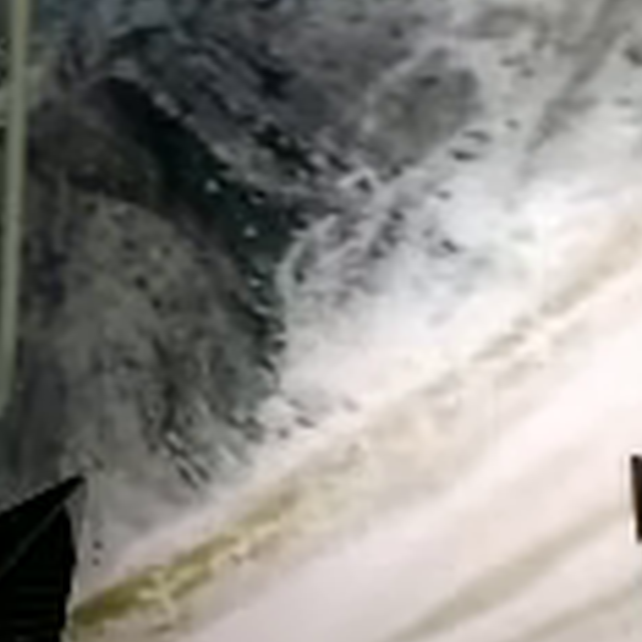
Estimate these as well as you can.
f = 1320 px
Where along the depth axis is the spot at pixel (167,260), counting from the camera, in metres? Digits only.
0.326

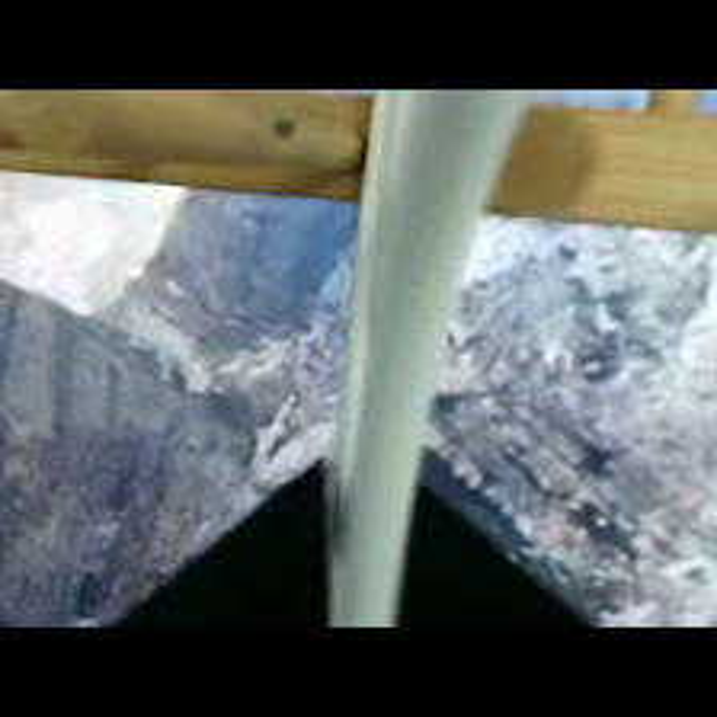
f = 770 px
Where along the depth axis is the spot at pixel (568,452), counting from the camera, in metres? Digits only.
0.163

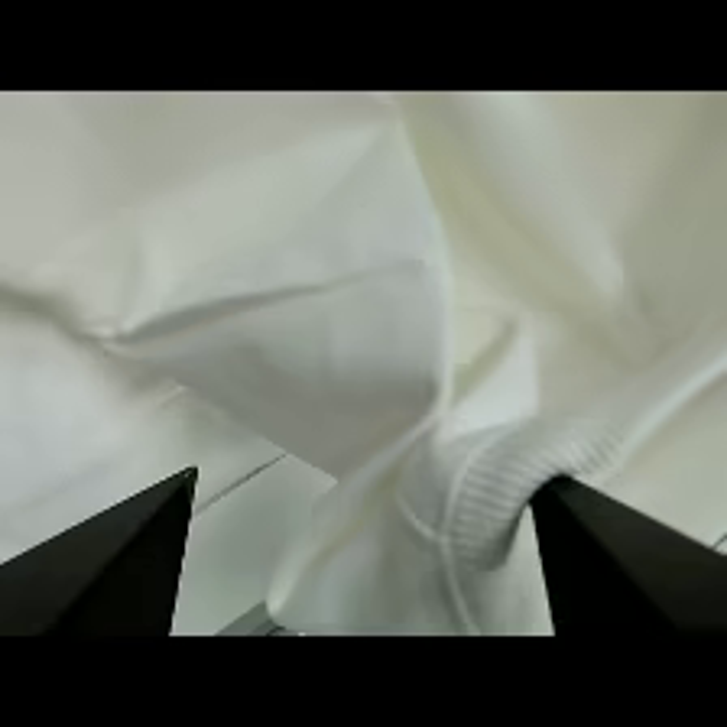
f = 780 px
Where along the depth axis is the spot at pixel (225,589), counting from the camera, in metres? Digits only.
0.347

